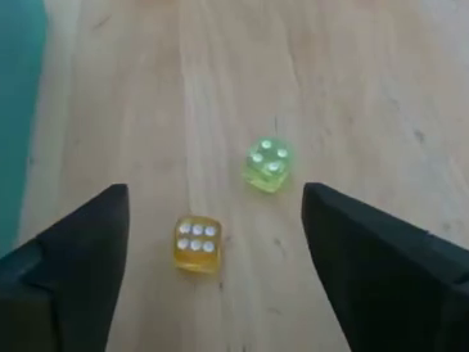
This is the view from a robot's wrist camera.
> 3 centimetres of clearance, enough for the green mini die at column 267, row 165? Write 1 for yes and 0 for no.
1
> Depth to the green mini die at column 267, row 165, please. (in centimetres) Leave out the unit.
13
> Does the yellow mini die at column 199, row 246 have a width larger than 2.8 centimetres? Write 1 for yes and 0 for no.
0
